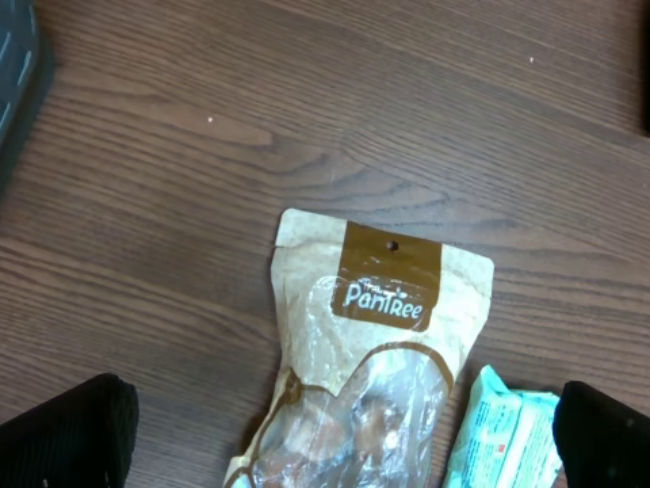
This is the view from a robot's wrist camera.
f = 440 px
### To get the teal packet at [504, 454] centred in the shot as soon as possible, should the camera turn left or right?
A: left B: right
B

### Should a rope on the teal packet at [504, 454] be pulled rightwards to centre it in the frame?
A: no B: yes
A

